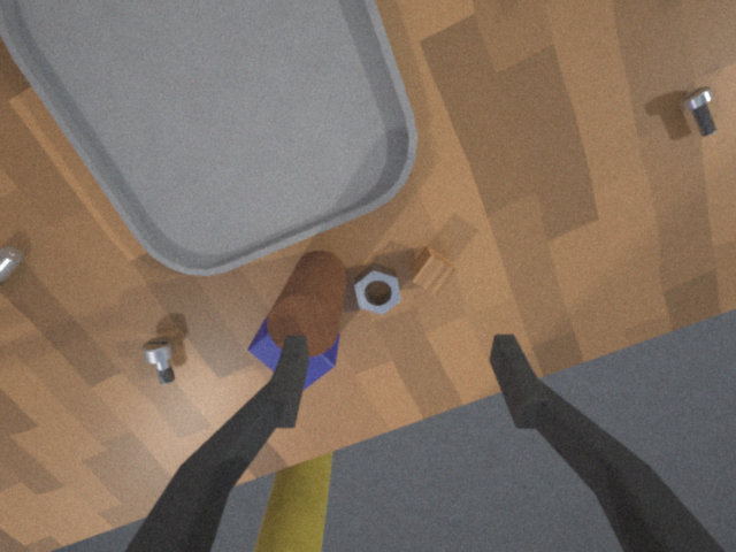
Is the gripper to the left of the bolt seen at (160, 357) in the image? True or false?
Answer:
false
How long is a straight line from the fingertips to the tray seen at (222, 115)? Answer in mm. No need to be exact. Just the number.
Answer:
194
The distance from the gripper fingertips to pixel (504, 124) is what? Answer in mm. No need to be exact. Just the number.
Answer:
177
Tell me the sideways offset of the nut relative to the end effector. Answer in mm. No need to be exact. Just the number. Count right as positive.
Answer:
-9
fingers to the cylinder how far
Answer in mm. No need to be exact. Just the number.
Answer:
70
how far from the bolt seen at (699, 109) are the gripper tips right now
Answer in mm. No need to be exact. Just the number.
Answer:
250
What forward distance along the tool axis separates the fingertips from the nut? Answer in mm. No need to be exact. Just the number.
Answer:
118
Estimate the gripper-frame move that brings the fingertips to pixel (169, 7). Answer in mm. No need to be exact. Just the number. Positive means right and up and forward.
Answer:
(-133, 131, 151)
